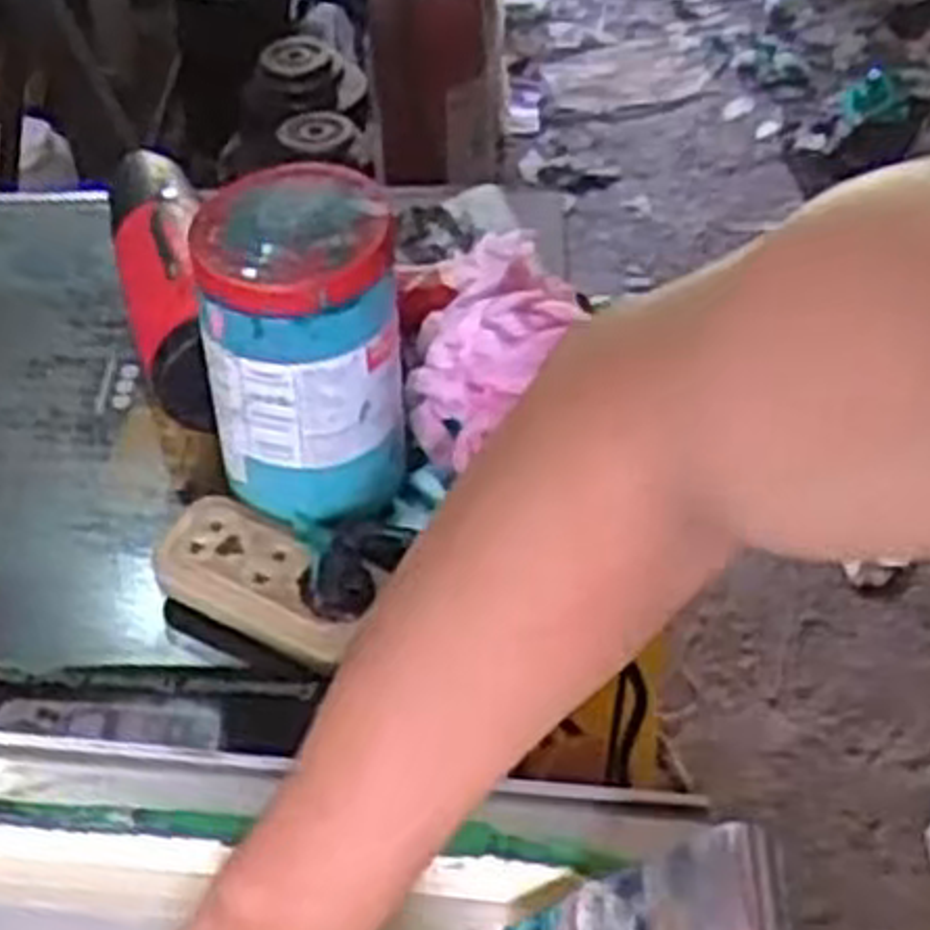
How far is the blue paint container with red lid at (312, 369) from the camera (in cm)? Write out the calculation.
Endpoints: (289, 165), (309, 531)
True span ≈ 18.1 cm
Span in the image = √((309 − 289)² + (531 − 165)²) = 367 px
Focal length ≈ 1500 px
Distance from the camera = focal length × true span ÷ span in the image = 1500 × 18.1 ÷ 367 = 74.0 cm
